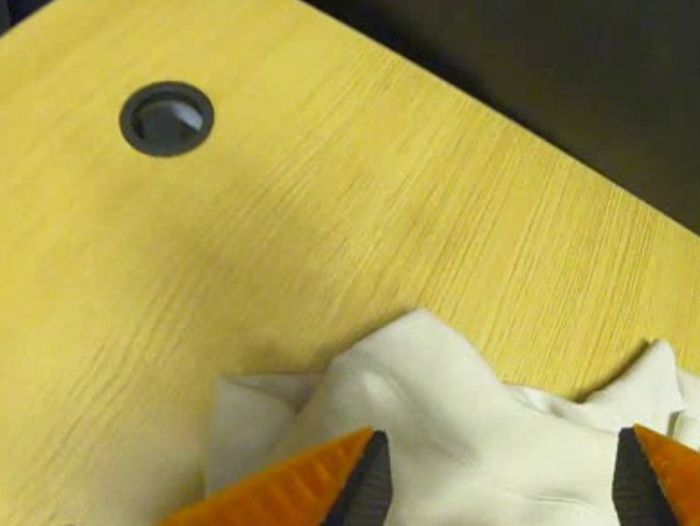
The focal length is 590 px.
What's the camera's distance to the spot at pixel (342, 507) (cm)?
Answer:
Roughly 11.4 cm
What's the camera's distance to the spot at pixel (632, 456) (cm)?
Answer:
Roughly 12.5 cm
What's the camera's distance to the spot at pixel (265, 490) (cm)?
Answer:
Roughly 12.1 cm
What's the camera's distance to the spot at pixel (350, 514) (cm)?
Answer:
Roughly 11.3 cm
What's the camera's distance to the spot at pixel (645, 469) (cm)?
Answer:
Roughly 11.5 cm
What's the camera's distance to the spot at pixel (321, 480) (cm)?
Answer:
Roughly 12.6 cm
